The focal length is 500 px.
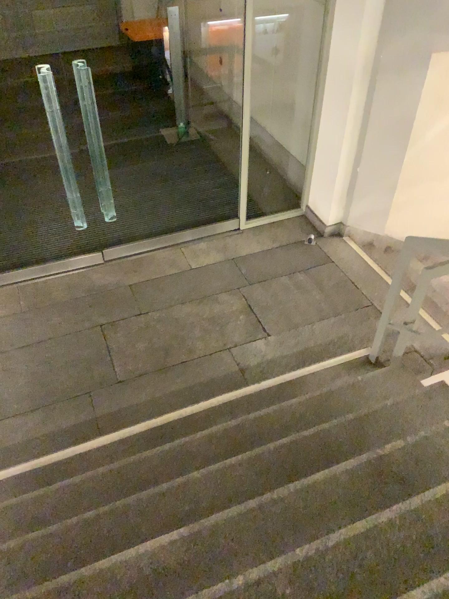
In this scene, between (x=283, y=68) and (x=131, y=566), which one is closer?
(x=131, y=566)

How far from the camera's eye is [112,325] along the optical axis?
11.9 feet

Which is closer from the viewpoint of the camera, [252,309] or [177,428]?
[177,428]

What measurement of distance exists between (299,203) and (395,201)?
2.91ft

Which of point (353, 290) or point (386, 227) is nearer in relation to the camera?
point (353, 290)

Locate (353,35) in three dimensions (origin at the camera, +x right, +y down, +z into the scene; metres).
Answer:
(0.89, -1.77, 3.39)

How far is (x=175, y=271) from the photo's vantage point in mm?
4062

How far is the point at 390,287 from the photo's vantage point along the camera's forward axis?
9.18ft

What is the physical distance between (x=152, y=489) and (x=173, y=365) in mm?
1157

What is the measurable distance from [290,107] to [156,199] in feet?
5.11

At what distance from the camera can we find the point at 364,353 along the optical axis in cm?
321

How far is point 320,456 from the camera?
7.45ft

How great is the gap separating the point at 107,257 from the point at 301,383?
6.68ft

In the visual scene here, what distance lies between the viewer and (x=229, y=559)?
5.92ft

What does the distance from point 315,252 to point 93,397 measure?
221 centimetres

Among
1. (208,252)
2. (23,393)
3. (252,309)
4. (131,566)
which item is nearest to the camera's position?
(131,566)

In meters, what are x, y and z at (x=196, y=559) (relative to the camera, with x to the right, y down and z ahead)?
(-0.10, 0.97, 1.81)

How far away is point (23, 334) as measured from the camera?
353 centimetres

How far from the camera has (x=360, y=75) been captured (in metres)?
3.51

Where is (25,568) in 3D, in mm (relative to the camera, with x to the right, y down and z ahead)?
(-748, 1041, 1874)

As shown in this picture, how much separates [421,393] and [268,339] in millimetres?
1130

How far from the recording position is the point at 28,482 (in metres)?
2.48

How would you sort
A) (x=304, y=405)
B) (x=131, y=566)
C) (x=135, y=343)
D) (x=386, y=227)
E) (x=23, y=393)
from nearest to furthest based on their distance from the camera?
(x=131, y=566) < (x=304, y=405) < (x=23, y=393) < (x=135, y=343) < (x=386, y=227)
